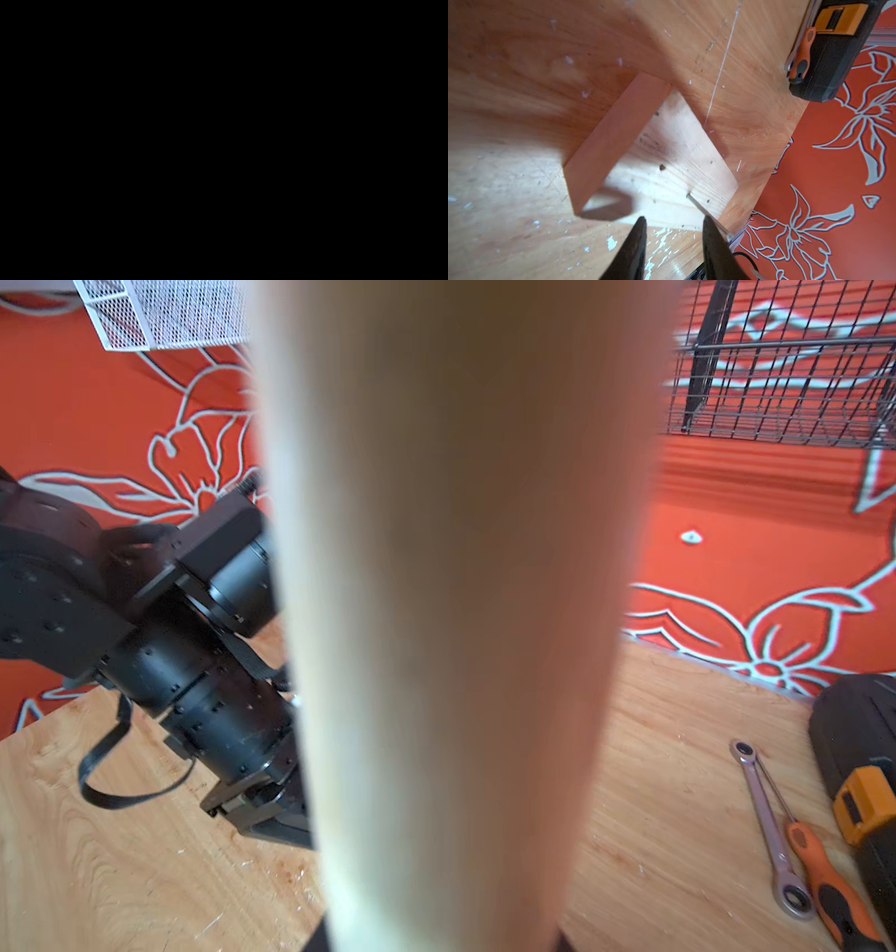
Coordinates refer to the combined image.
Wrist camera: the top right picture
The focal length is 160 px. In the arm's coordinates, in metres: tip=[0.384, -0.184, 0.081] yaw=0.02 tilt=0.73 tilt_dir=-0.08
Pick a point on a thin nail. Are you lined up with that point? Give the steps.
Thin nail: at (700, 206)
Where the gripper would land if lowered straight down: (653, 200)
Error right in the image ≈ 0.050 m
Error up in the image ≈ -0.046 m
Image right, in the arm's axes = (cos(yaw), sin(yaw)) = (cos(0.02), sin(0.02)) = (1.000, 0.020)
Image up, in the arm's axes = (-sin(yaw), cos(yaw)) = (-0.020, 1.000)
Move = error right × image right + error up × image up = 0.050 × (1.000, 0.020) + (-0.046) × (-0.020, 1.000) = (0.051, -0.045) m
New position = tip + move = (0.384, -0.184) + (0.051, -0.045) = (0.435, -0.229) m
Distance to move = √(0.051² + (-0.045)²) = 0.068 m
Lined up (within 0.02 m)? 0.068 ≥ 0.02, so no
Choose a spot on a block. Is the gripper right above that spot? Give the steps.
Block: at (673, 150)
Where the gripper would land if lowered straight down: (653, 200)
Error right in the image ≈ 0.019 m
Error up in the image ≈ 0.032 m
Image right, in the arm's axes = (cos(yaw), sin(yaw)) = (cos(0.02), sin(0.02)) = (1.000, 0.020)
Image up, in the arm's axes = (-sin(yaw), cos(yaw)) = (-0.020, 1.000)
Move = error right × image right + error up × image up = 0.019 × (1.000, 0.020) + 0.032 × (-0.020, 1.000) = (0.018, 0.032) m
New position = tip + move = (0.384, -0.184) + (0.018, 0.032) = (0.402, -0.152) m
Distance to move = √(0.018² + 0.032²) = 0.037 m
Lined up (within 0.02 m)? 0.037 ≥ 0.02, so no
